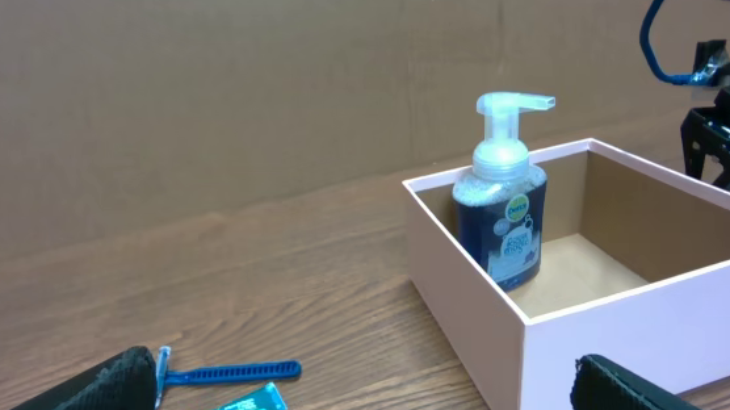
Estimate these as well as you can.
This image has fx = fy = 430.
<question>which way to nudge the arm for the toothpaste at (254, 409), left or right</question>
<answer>Left.</answer>
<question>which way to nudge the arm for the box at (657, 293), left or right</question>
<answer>Right.</answer>
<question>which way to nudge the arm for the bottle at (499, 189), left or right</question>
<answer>Right.</answer>
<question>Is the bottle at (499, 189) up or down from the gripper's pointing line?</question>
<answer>Down.</answer>
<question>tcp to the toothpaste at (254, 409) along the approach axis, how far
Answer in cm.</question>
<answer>13.1 cm.</answer>
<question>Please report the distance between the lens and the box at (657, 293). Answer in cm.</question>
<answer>21.0 cm.</answer>
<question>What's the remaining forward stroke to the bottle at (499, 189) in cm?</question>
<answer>22.4 cm.</answer>
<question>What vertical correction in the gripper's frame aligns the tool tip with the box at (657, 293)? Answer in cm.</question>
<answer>5.4 cm down.</answer>
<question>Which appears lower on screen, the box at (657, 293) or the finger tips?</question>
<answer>The finger tips.</answer>
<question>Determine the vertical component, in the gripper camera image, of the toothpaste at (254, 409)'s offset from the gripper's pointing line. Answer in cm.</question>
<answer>17.1 cm down.</answer>
